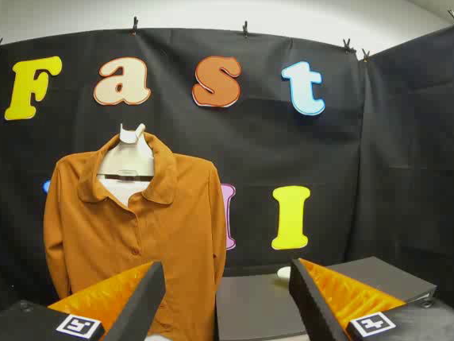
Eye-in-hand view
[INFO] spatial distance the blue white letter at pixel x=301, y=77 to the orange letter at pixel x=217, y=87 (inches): 15
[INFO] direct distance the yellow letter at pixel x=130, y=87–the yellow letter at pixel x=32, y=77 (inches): 20
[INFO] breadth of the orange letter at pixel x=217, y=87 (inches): 6
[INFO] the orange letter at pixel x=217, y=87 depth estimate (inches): 40
